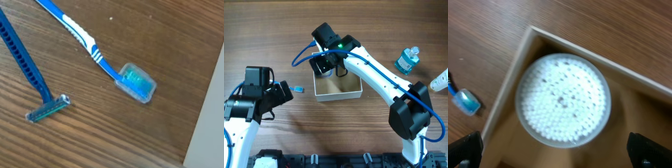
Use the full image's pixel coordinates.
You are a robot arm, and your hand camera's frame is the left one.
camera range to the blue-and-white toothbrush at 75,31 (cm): 23.2
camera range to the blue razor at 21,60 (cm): 22.4
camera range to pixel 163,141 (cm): 26.6
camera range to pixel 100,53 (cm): 24.0
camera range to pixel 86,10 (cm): 24.5
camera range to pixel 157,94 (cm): 26.4
